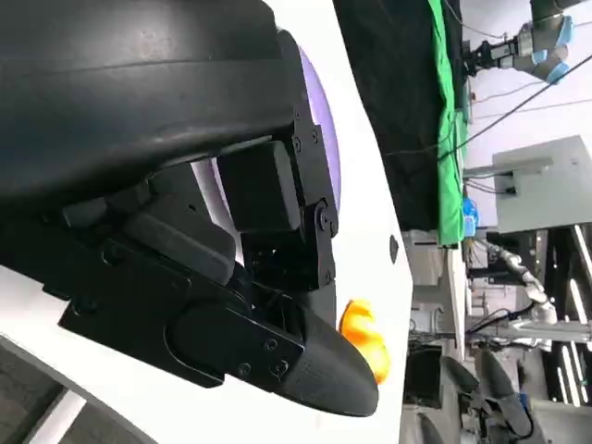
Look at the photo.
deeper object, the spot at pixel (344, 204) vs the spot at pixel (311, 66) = spot at pixel (344, 204)
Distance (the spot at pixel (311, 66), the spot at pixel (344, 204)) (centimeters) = 17
